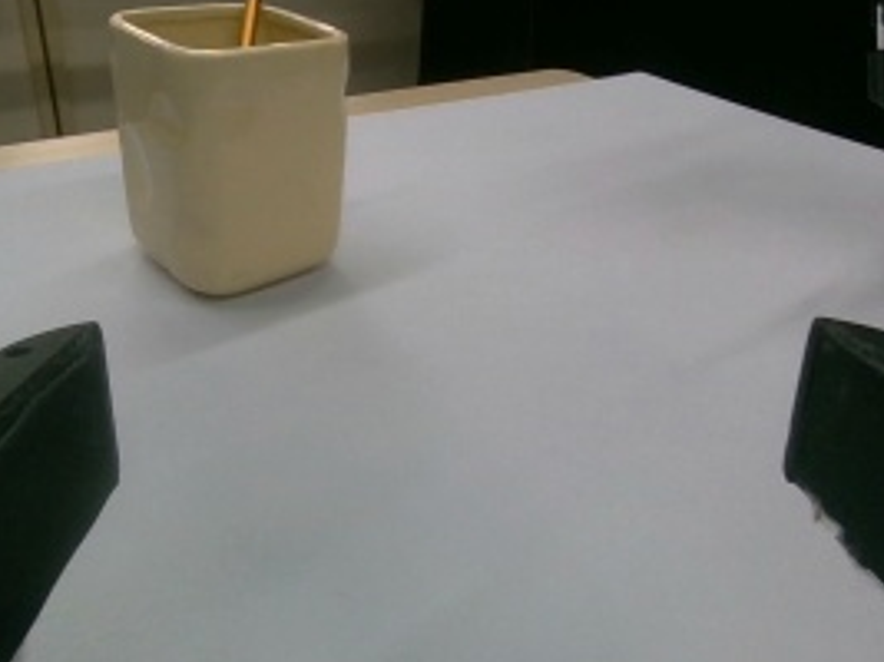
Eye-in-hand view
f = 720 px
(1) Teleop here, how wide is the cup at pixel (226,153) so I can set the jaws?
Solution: 9.5 cm
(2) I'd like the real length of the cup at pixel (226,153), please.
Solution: 13.8 cm
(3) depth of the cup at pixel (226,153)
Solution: 28.2 cm
